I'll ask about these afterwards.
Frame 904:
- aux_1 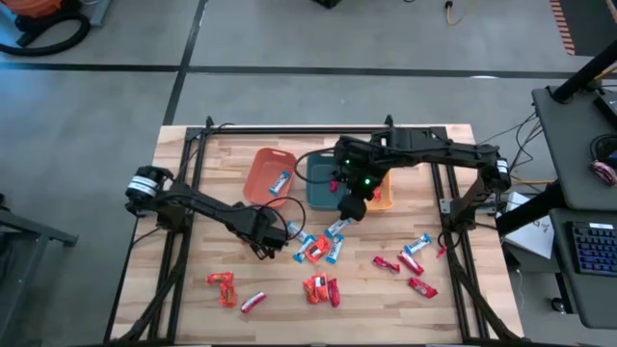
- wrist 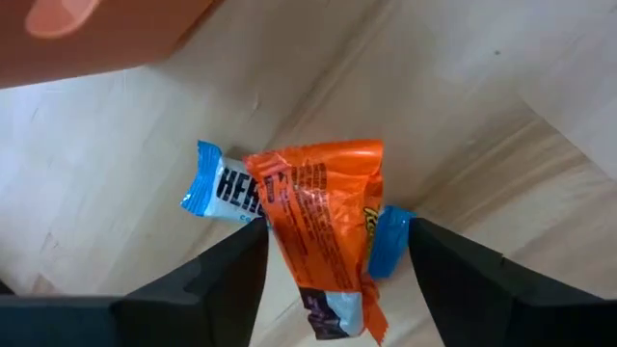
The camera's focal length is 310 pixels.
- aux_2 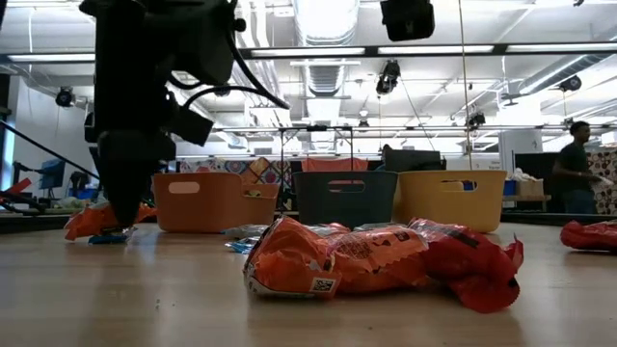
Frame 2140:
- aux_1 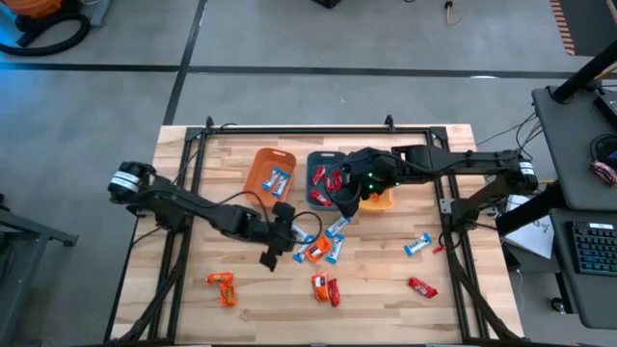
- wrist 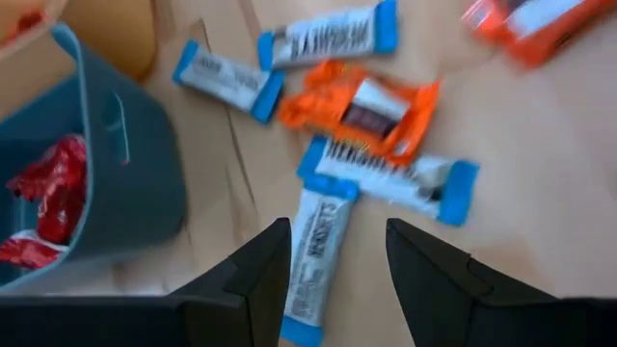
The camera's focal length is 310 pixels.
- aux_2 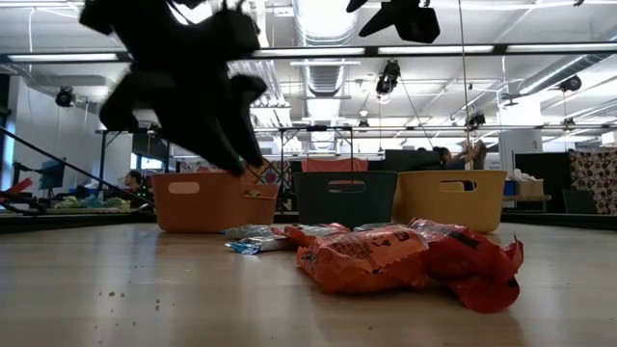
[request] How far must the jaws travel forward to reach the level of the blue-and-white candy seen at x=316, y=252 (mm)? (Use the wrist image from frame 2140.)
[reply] Ignoring sideways offset, the blue-and-white candy seen at x=316, y=252 is ahead of the fingertips along the gripper's axis by 49 mm.
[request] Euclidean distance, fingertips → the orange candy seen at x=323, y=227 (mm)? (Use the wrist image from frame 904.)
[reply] The straight-line distance between the gripper tips and the orange candy seen at x=323, y=227 is 18 mm.
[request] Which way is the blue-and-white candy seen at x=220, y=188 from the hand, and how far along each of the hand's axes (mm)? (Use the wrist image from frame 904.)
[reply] Relative to the gripper's fingertips, the blue-and-white candy seen at x=220, y=188 is positioned 47 mm to the left, 7 mm up and 23 mm forward.
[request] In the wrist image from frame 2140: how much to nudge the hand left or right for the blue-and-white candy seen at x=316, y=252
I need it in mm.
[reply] I need to move sideways to line up with the blue-and-white candy seen at x=316, y=252, and the move is 7 mm to the left.
